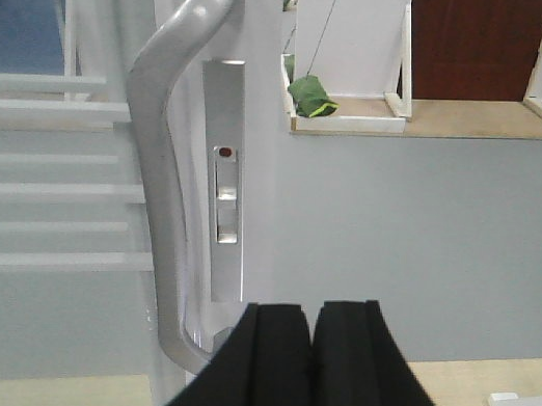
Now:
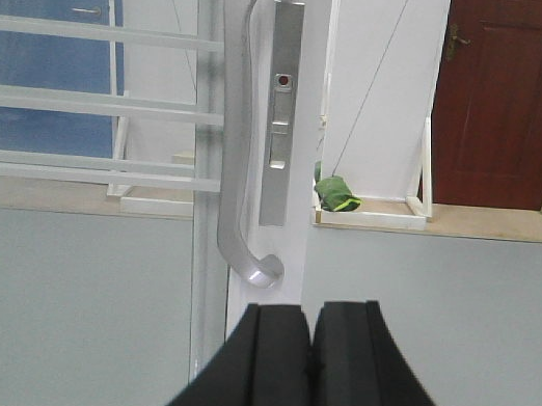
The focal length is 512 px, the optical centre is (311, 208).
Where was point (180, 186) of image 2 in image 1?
[111, 270]
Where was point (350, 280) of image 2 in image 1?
[328, 197]
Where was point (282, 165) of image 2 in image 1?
[234, 239]
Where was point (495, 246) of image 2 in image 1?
[475, 146]
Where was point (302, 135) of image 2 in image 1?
[254, 208]
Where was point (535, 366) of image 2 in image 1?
[509, 280]
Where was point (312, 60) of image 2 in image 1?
[258, 128]
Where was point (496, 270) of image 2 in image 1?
[475, 175]
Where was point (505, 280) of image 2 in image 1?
[483, 186]
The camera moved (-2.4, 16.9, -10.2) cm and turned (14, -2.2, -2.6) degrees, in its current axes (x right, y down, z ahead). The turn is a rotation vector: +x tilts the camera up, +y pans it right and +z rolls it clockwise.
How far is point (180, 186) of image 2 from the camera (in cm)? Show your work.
Match in image 1: (111, 270)
Lens distortion: small
With the camera's turn undone = (111, 270) rotated by (-14, 2.2, 2.6) degrees = (117, 392)
Shift in y = 392 − 186 = 206 px
Pixels from centre = 392 − 208 = 184 px
Depth = (focal length × move down − pixels from centre × move ahead) / shift = (512 × 16.9 − 184 × (-10.2)) / 206 = (8652.8 − (-1876.8)) / 206 = 10529.6 / 206 = 51.1 cm
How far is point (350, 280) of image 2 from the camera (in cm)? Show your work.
Match in image 1: (328, 197)
Lens distortion: small
With the camera's turn undone = (328, 197) rotated by (-14, 2.2, 2.6) degrees = (346, 325)
Shift in y = 325 − 280 = 45 px
Pixels from centre = 325 − 208 = 117 px
Depth = (focal length × move down − pixels from centre × move ahead) / shift = (512 × 16.9 − 117 × (-10.2)) / 45 = (8652.8 − (-1193.4)) / 45 = 9846.2 / 45 = 218.8 cm
